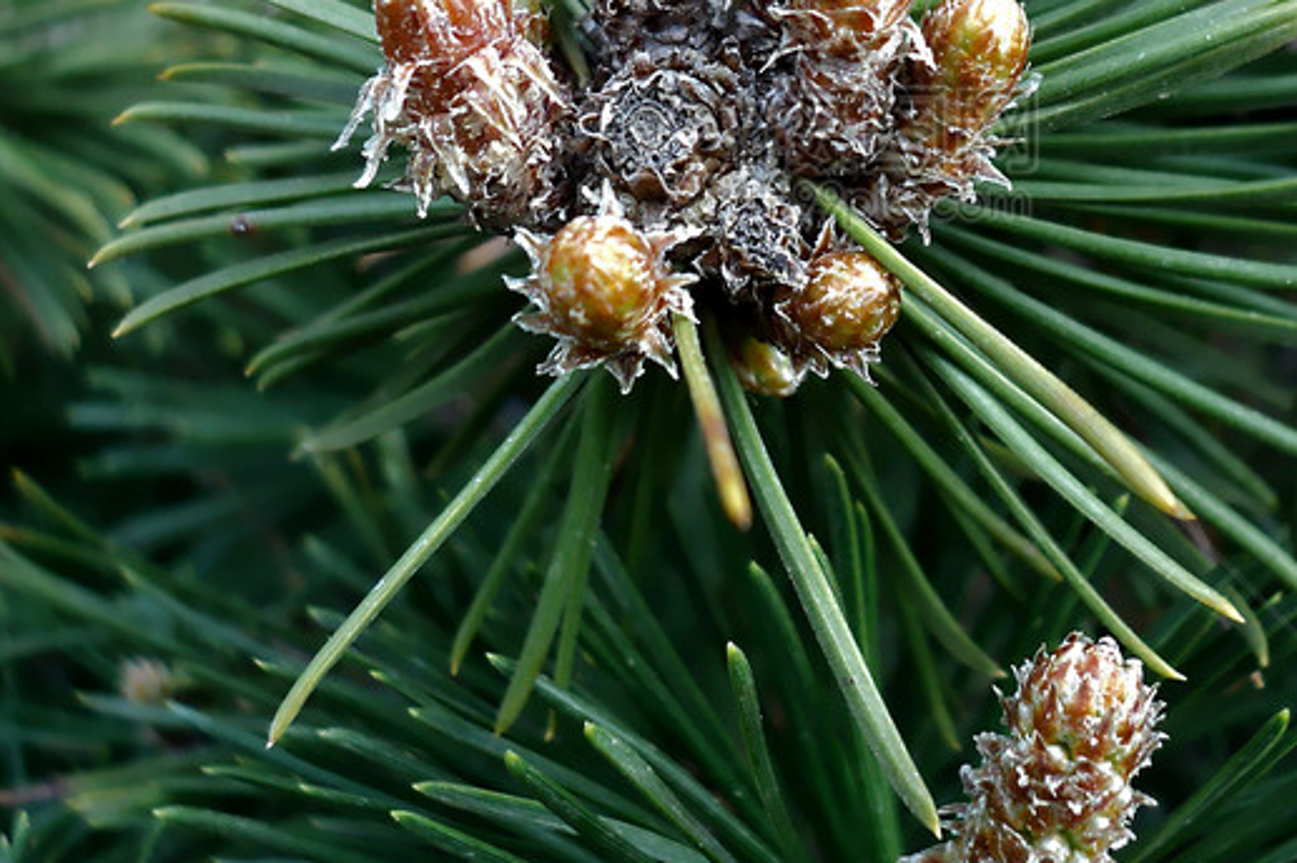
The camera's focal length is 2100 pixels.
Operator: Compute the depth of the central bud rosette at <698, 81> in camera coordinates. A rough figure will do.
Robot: The central bud rosette at <698, 81> appears at a camera distance of 5 inches.
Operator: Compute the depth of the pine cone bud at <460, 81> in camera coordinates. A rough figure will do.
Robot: The pine cone bud at <460, 81> appears at a camera distance of 4 inches.
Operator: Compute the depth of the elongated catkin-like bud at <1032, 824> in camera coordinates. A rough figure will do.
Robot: The elongated catkin-like bud at <1032, 824> appears at a camera distance of 5 inches.
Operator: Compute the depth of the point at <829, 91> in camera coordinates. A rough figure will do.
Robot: The point at <829, 91> appears at a camera distance of 4 inches.
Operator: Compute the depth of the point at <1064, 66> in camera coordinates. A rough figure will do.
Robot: The point at <1064, 66> appears at a camera distance of 5 inches.
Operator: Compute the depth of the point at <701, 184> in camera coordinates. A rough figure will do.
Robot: The point at <701, 184> appears at a camera distance of 5 inches.
